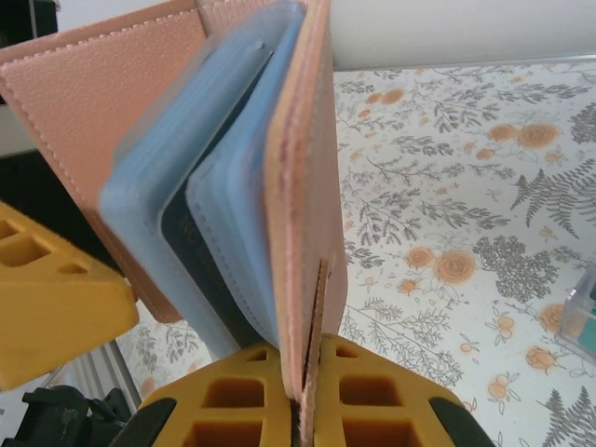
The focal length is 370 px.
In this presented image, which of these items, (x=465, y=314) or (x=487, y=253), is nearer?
(x=465, y=314)

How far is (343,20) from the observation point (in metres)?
0.770

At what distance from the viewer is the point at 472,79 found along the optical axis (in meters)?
0.554

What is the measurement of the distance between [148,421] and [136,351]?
0.633 metres

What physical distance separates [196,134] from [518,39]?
0.664 metres

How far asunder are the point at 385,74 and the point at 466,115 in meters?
0.233

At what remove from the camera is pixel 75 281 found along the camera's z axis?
8.9 centimetres

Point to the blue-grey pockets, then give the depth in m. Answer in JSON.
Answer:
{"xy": [177, 177], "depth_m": 0.065}

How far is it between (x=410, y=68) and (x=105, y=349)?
2.471 ft

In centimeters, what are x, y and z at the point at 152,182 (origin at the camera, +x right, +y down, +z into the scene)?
(-2.5, -0.7, 6.3)

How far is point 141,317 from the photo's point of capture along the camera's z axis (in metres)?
0.662

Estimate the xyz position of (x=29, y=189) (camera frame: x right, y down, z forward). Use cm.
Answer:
(-10.4, -1.3, 14.1)

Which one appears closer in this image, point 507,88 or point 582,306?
point 582,306

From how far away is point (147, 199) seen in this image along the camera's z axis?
6.1 cm

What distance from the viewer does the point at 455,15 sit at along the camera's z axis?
0.596 meters

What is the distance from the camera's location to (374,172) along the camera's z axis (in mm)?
551

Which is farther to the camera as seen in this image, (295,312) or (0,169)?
(0,169)

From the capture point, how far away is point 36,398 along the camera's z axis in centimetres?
40.9
